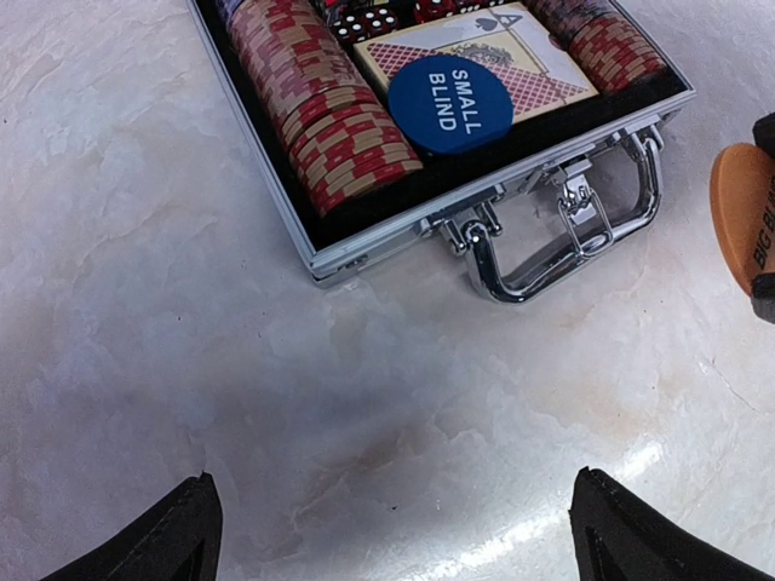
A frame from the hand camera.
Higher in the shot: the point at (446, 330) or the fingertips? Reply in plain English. In the shot, the point at (446, 330) appears higher than the fingertips.
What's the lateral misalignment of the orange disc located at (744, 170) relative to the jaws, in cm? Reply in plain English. For the fingers to line up with the orange disc located at (744, 170), the hand should shift 9.8 cm to the right.
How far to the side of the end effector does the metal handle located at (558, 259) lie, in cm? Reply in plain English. The lateral offset of the metal handle located at (558, 259) from the gripper fingertips is 6.5 cm to the right.
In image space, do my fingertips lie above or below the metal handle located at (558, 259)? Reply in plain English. In the frame, the fingertips are below the metal handle located at (558, 259).
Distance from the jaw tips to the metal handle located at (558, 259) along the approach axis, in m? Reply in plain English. The gripper's remaining advance to be level with the metal handle located at (558, 259) is 0.084 m.
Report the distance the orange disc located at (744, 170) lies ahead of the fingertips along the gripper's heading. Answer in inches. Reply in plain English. Along the tool axis, the orange disc located at (744, 170) sits beyond the tool tip by 1.2 in.
